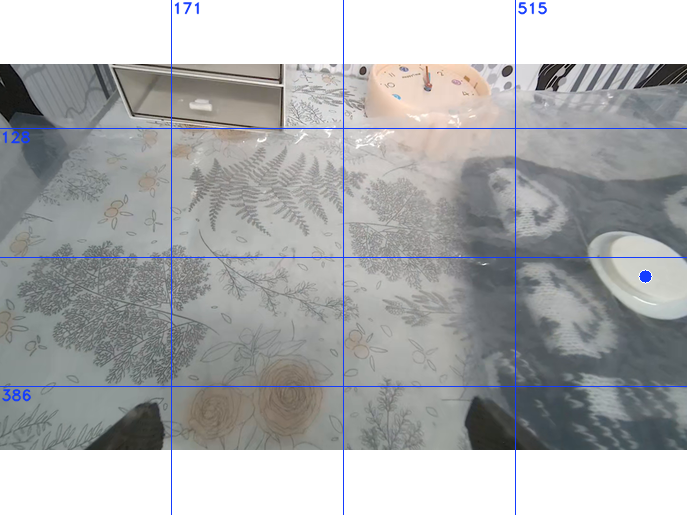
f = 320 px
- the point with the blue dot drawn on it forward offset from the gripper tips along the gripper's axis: 13 centimeters
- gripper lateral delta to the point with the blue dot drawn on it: right by 25 centimeters
